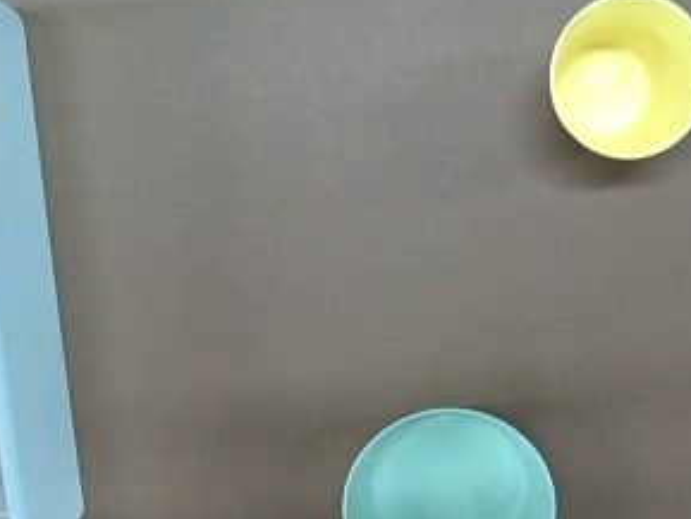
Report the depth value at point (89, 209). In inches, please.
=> About 22.0 in.
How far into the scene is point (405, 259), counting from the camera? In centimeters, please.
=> About 54.2 cm.
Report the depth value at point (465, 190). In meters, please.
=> About 0.536 m.
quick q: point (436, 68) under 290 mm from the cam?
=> No.
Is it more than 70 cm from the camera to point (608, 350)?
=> No.
